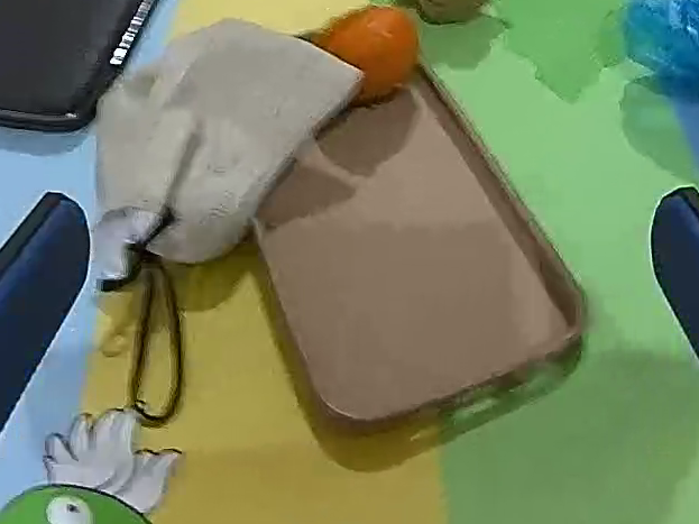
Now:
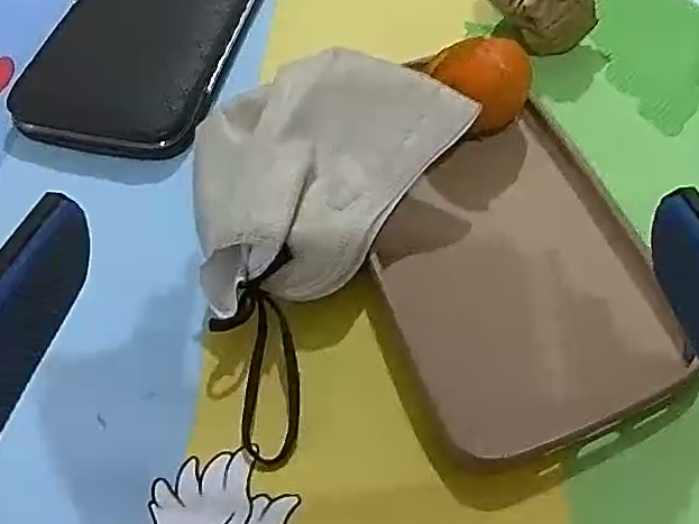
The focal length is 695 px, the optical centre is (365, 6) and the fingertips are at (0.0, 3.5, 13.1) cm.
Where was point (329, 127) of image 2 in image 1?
[212, 96]
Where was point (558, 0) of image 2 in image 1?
out of view
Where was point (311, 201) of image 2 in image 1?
[195, 167]
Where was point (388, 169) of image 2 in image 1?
[269, 136]
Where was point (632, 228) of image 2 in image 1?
[516, 192]
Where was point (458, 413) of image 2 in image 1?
[333, 375]
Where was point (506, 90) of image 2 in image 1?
[390, 57]
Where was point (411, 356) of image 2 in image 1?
[287, 318]
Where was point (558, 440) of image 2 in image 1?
[430, 403]
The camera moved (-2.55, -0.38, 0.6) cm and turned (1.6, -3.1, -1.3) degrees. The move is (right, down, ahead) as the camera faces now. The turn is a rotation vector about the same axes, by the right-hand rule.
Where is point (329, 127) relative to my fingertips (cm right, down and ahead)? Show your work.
Same point in image 1: (212, 96)
Lens distortion: small
With the camera's turn undone = (212, 96) rotated by (-1.6, 3.1, 1.3) degrees = (248, 112)
Disparity in x = 248 - 329 = -81 px
Pixels from centre = 248 - 365 = -117 px
Depth = (focal length · move right - pixels from centre · move ahead) / disparity = (695 · (-2.55) - (-117) · 0.6) / (-81) = (-1772.25 - (-70.2)) / (-81) = -1702.05 / (-81) = 21.0 cm
Right of the camera = (x - centre x) · depth / focal length = (329 - 365) · 21.0 / 695 = -1.1 cm
Down from the camera = (y - centre y) · depth / focal length = (127 - 6) · 21.0 / 695 = 3.7 cm
Offset = (right, down, depth) - fingertips = (-1.1, 3.7, 21.0) - (0.0, 3.5, 13.1) = (-1.1, 0.2, 7.9) cm
Between the fingers? no
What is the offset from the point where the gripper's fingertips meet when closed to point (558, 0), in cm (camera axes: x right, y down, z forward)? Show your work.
Same point in image 1: out of view, so can't triangulate
Depth ≈ 25.5 cm
Right of the camera ≈ 7.3 cm
Down from the camera ≈ -0.2 cm
Offset = (right, down, depth) - fingertips = (7.3, -0.2, 25.5) - (0.0, 3.5, 13.1) = (7.3, -3.7, 12.4) cm
Between the fingers? no
